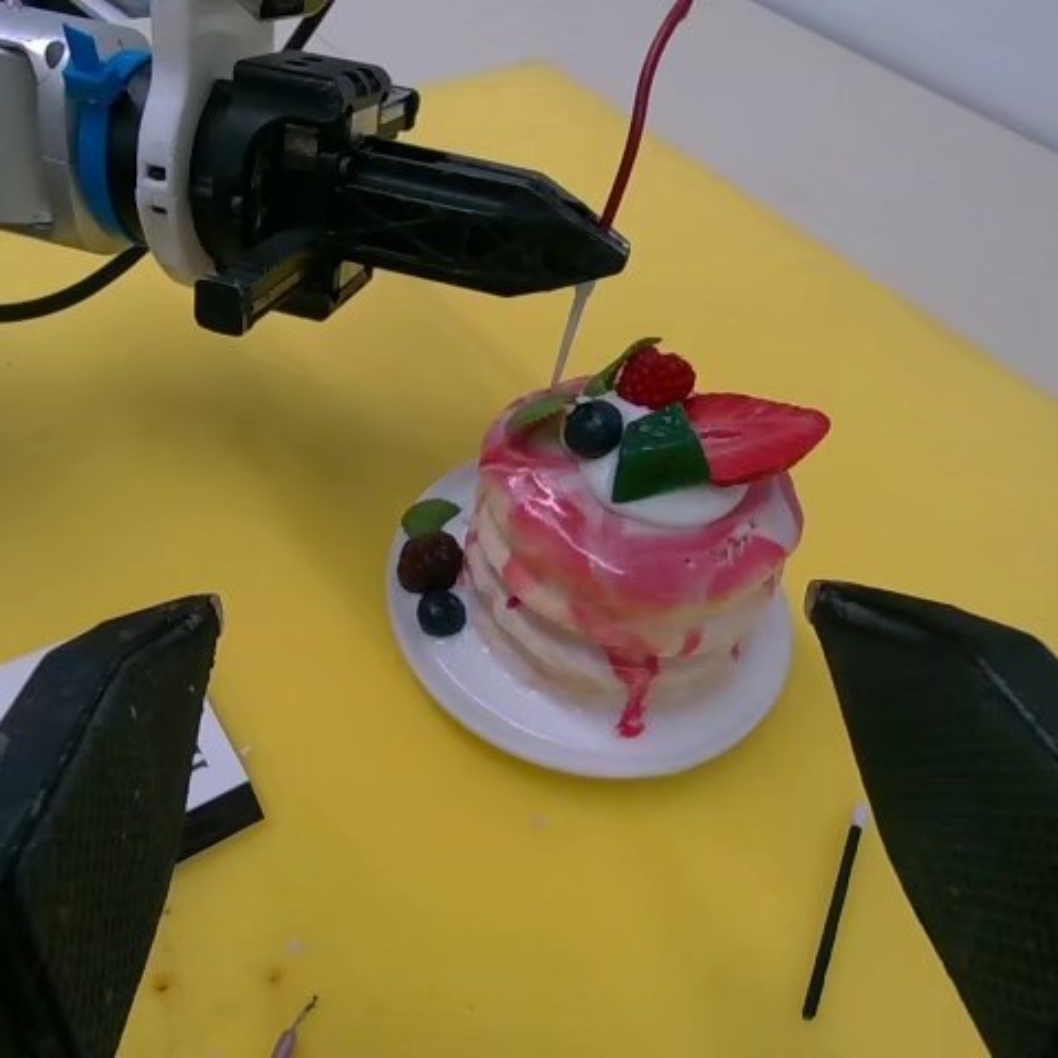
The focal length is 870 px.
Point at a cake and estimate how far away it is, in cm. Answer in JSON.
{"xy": [633, 534], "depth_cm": 20.4}
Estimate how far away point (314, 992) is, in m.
0.194
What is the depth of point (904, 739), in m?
0.084
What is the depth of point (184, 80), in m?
0.205
